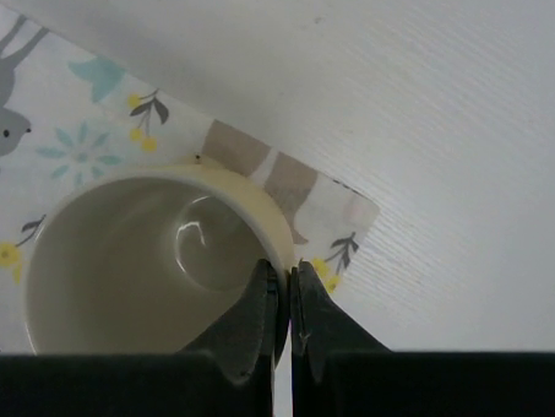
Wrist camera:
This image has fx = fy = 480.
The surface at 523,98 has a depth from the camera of 26.9 cm.
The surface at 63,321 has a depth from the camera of 15.4 cm.
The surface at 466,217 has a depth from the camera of 27.6 cm.
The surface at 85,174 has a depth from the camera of 26.2 cm.
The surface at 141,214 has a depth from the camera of 19.2 cm.
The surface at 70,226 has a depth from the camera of 15.8 cm.
